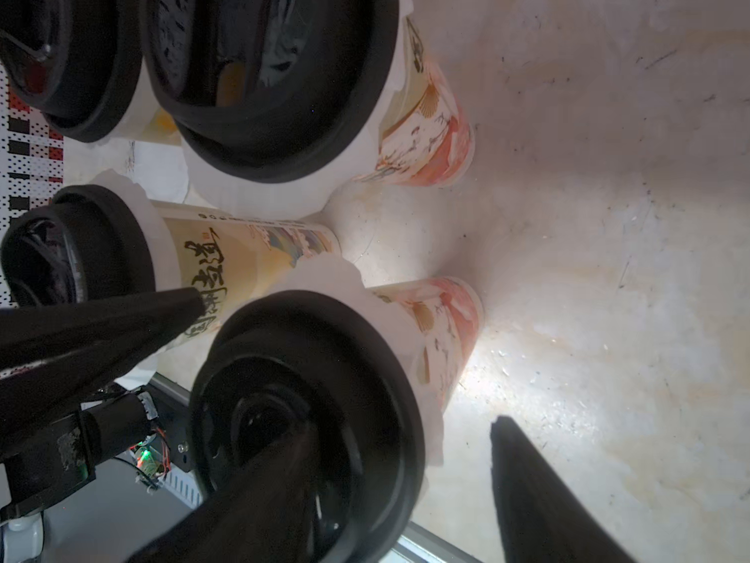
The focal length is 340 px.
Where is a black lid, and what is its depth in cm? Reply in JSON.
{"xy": [269, 55], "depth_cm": 9.3}
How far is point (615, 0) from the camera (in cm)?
21.4
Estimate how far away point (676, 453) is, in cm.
21.6
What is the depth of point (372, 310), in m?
0.108
